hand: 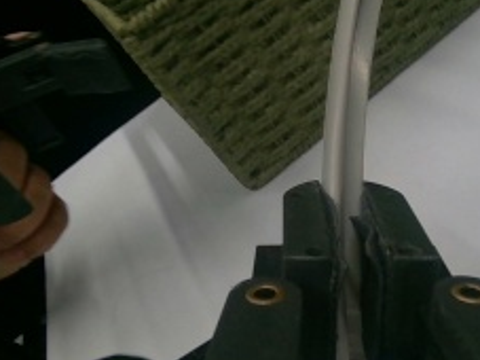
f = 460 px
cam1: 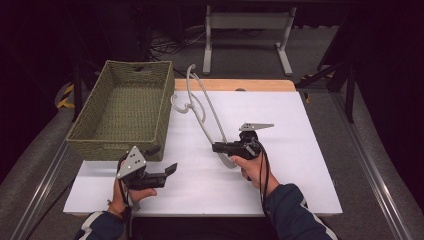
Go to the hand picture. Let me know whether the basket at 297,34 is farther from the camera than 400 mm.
no
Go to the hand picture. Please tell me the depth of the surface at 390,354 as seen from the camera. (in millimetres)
I'd estimate 74 mm.
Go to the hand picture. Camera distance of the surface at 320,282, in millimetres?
The surface at 320,282 sits about 71 mm away.
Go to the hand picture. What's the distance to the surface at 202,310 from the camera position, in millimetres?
Roughly 245 mm.
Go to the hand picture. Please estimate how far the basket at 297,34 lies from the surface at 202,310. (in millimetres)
Around 161 mm, point to point.
